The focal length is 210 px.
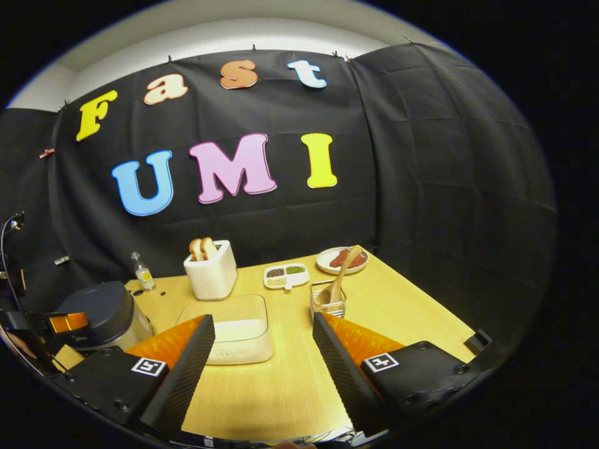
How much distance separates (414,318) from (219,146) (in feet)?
3.298

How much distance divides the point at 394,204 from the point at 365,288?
0.684 meters

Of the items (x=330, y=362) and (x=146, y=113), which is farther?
(x=146, y=113)

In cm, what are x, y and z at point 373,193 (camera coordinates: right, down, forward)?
(45.4, -20.9, 114.7)

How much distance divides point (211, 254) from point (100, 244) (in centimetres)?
68.3

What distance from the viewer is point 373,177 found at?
1131 mm

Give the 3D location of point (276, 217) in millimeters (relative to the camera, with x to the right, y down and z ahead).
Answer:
(-107, -35, 943)

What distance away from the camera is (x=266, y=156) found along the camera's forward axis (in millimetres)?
872

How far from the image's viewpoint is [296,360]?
32.8 centimetres

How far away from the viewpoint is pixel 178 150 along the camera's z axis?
2.320 ft

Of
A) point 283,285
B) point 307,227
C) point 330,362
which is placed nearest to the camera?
point 330,362

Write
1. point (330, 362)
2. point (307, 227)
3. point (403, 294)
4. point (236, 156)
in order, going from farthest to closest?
point (307, 227) > point (236, 156) > point (403, 294) > point (330, 362)

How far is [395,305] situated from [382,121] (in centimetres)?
113.1

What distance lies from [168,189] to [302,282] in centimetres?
71.2

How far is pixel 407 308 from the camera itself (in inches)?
17.44

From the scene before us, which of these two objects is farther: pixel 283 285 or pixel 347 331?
pixel 283 285

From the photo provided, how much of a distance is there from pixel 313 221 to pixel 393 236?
0.498 meters

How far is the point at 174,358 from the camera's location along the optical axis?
6.1 cm

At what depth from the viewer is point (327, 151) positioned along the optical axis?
0.990 metres

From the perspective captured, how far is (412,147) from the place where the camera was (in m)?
0.910

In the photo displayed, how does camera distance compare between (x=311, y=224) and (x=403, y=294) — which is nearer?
(x=403, y=294)

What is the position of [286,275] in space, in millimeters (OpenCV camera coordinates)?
(-45, 211, 712)

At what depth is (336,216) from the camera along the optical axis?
1069mm
